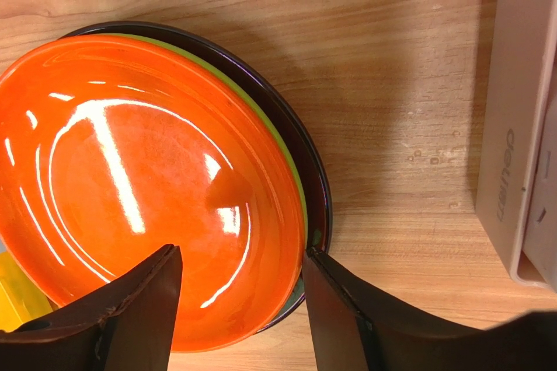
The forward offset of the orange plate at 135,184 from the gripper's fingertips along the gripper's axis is 3.4 cm.
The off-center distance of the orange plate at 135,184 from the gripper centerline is 4.7 cm to the left.
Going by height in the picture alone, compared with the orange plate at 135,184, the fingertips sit lower.
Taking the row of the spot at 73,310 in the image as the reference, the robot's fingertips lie above it.
